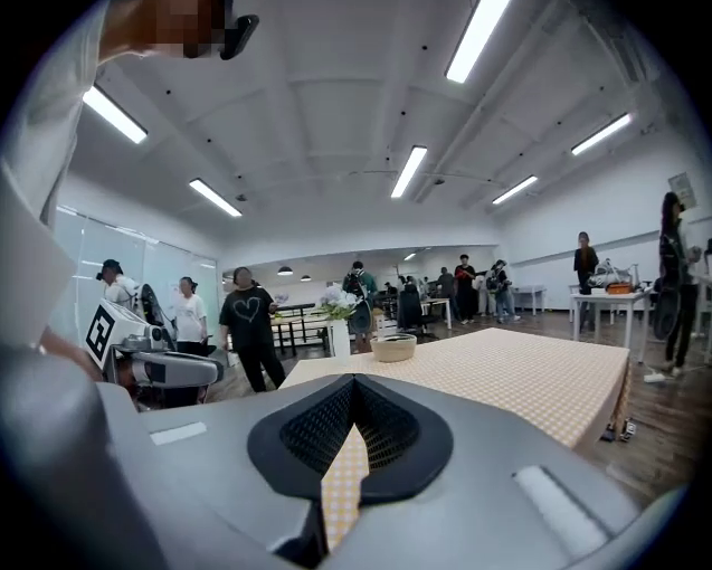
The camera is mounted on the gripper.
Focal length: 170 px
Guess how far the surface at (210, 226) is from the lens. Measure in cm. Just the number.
328.6
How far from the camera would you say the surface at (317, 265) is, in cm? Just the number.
498.7
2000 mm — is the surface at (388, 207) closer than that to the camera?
no
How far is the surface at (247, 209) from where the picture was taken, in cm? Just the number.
370.8
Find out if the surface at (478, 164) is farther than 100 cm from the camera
yes
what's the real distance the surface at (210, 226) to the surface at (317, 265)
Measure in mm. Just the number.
3096
